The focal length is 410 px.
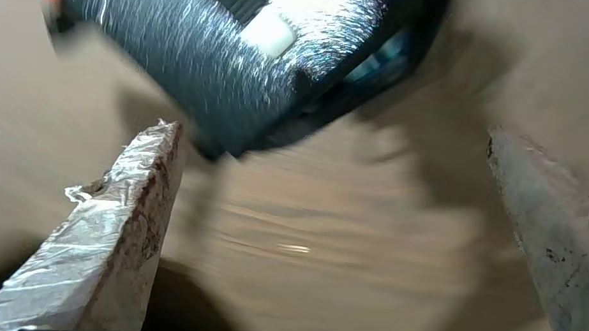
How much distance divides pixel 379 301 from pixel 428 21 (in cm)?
37.6

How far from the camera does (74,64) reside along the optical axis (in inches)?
17.92

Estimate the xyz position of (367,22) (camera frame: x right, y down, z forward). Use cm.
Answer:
(4.4, -8.6, 24.5)

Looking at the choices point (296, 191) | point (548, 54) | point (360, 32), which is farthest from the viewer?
point (296, 191)

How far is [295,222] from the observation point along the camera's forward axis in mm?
495

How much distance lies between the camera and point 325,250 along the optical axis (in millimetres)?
506

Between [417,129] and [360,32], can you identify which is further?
[417,129]

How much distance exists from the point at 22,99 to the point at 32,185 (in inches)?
4.38

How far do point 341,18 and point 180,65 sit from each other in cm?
10.7

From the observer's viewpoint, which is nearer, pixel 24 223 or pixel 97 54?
pixel 97 54

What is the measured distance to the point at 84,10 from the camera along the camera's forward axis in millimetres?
260

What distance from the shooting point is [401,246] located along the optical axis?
490mm

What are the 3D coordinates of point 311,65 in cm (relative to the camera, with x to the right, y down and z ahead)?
(1.1, -6.3, 25.9)

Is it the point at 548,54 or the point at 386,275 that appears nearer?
the point at 548,54

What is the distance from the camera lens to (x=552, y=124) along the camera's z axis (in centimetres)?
41.4

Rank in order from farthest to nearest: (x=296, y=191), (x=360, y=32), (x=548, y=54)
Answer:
1. (x=296, y=191)
2. (x=548, y=54)
3. (x=360, y=32)

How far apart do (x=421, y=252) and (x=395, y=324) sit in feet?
0.393

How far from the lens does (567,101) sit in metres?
0.403

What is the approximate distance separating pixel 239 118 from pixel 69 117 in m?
0.301

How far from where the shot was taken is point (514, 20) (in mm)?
382

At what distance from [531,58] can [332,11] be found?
0.839ft

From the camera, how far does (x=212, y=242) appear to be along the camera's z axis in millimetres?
522

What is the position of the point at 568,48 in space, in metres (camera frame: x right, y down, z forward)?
(0.263, -0.113, 0.385)
